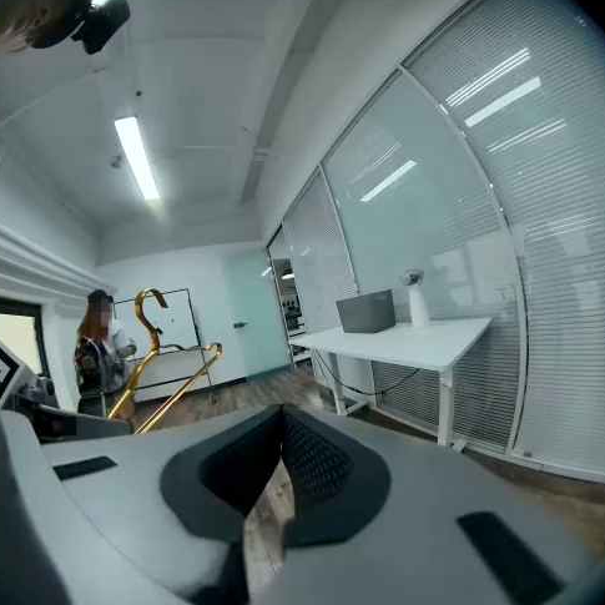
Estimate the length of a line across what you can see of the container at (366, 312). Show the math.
Real size: about 36.1 cm
Opposite edges: (340, 319), (393, 308)
Apparent size = sqrt((393 - 340)^2 + (319 - 308)^2) = 54 px
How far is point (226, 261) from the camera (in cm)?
326.9
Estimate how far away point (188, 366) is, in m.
2.765
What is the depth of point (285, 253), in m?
3.400
